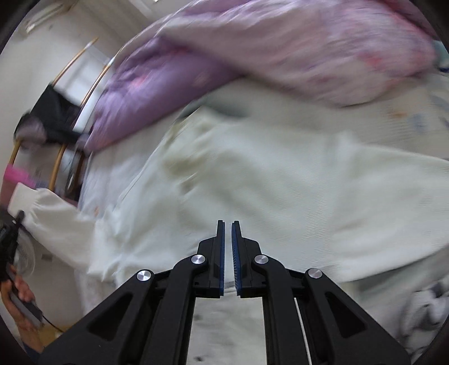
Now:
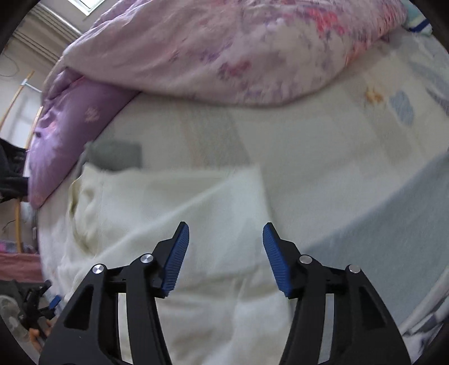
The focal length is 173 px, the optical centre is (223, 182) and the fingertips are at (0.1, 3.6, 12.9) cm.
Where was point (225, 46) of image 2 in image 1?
[316, 64]
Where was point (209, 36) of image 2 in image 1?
[307, 55]
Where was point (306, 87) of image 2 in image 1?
[358, 100]
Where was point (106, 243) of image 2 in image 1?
[215, 164]
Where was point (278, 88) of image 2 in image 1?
[343, 97]
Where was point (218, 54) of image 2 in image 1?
[311, 68]
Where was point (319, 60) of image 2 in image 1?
[368, 85]
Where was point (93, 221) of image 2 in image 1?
[205, 146]
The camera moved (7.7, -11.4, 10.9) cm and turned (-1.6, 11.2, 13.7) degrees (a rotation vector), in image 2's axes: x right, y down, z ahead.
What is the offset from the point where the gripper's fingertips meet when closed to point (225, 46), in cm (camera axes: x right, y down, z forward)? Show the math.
In image 1: (316, 64)
Lens distortion: too large to triangulate
Depth ≈ 18.1 cm
Right of the camera ≈ 0.3 cm
Down from the camera ≈ -18.6 cm
From the fingertips = (right, down, depth) − fingertips = (0.3, -18.6, 18.1) − (0.1, 3.6, 12.9) = (0.2, -22.2, 5.2) cm
Is that point where the fingertips would close? no
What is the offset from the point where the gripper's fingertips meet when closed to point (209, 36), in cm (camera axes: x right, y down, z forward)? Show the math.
In image 1: (307, 55)
Lens distortion: too large to triangulate
Depth ≈ 18.0 cm
Right of the camera ≈ -1.9 cm
Down from the camera ≈ -20.8 cm
From the fingertips = (right, down, depth) − fingertips = (-1.9, -20.8, 18.0) − (0.1, 3.6, 12.9) = (-2.0, -24.4, 5.1) cm
Is that point where the fingertips would close? no
